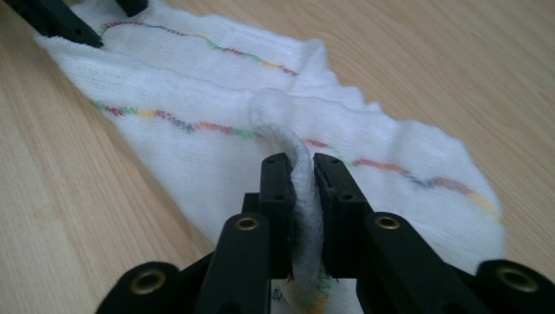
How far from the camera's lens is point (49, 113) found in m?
0.143

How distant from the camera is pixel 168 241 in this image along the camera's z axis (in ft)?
0.417

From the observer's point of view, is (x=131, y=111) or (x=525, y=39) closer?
(x=131, y=111)

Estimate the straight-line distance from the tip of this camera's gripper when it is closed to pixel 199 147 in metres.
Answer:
0.047

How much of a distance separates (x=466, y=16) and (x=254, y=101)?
0.811 feet

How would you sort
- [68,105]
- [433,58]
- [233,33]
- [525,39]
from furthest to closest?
[525,39] > [433,58] > [233,33] > [68,105]

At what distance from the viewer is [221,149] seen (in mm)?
129

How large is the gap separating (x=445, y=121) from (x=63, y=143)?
232 mm

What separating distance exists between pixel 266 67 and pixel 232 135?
0.069 m

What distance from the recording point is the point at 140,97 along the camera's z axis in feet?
0.437

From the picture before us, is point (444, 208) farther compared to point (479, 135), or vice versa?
point (479, 135)

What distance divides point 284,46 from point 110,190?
0.138 m

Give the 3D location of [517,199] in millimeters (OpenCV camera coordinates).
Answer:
(154, 27, 180)

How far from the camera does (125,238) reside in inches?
4.88

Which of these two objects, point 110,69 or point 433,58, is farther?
point 433,58

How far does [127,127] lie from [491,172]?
219mm

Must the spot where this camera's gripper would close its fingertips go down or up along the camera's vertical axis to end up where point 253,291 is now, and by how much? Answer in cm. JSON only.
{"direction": "down", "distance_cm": 1.7}

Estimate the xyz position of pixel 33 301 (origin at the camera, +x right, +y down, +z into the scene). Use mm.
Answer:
(-93, 55, 108)

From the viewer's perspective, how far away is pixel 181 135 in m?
0.128

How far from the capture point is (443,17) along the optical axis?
0.260 metres

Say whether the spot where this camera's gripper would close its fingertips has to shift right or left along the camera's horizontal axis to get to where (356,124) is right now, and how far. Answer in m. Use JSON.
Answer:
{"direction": "right", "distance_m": 0.040}

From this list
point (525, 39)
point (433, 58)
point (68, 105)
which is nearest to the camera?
point (68, 105)

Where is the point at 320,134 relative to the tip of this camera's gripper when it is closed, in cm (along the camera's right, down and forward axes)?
(1.6, -2.0, 5.4)

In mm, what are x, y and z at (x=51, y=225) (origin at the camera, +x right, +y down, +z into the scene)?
(-96, 29, 121)

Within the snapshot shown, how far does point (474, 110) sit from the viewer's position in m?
0.210

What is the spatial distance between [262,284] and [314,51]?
17.5 cm

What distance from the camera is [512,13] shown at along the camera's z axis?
11.42 inches
